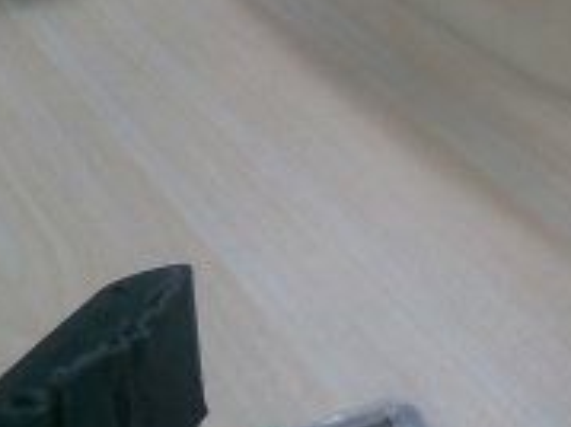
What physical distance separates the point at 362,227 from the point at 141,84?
4.22 inches

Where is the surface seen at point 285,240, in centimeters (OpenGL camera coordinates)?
(0.1, -0.8, -20.6)

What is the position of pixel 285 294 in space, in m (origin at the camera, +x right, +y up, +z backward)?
(0.001, -0.022, -0.193)

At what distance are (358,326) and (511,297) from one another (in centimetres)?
4.2

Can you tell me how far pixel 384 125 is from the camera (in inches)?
9.14

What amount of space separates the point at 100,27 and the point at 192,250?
126mm

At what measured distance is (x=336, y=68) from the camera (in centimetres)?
25.6

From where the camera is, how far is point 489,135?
22.2 cm

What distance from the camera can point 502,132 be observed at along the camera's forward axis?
22.2 centimetres

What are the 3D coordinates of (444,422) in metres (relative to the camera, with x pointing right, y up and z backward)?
(0.038, -0.050, -0.161)

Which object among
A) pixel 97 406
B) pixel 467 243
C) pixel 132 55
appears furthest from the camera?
pixel 132 55

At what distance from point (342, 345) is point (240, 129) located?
93mm

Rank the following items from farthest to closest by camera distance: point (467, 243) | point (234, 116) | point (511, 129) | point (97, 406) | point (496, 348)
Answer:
point (234, 116) > point (511, 129) > point (467, 243) > point (496, 348) > point (97, 406)

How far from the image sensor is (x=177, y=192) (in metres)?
0.23

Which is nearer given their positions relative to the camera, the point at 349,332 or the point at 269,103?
the point at 349,332

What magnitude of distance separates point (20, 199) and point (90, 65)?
0.07 metres

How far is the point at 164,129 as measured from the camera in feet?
0.81

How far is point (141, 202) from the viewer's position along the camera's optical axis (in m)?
0.23

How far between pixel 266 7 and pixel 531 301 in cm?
16.8

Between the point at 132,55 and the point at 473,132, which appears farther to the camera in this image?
the point at 132,55

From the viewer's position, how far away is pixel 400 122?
232 mm

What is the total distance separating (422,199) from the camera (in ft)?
0.68
